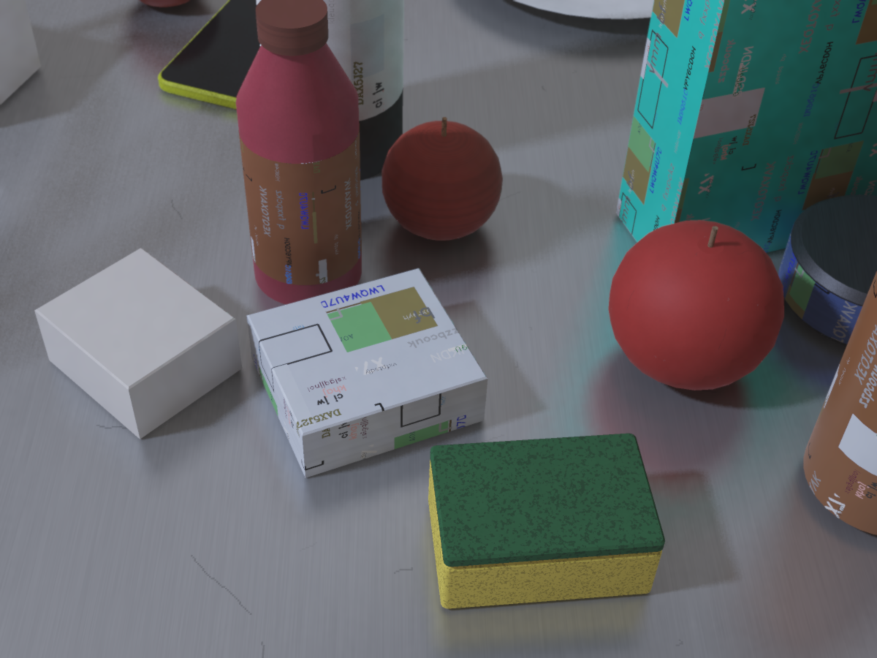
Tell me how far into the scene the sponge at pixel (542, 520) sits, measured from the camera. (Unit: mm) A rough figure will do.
456 mm.

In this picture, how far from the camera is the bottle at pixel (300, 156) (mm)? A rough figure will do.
519 mm.

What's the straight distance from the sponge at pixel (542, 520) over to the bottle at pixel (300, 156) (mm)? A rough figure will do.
190 mm.

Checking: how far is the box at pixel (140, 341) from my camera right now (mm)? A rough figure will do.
518 mm.

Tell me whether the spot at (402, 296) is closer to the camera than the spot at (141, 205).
Yep.

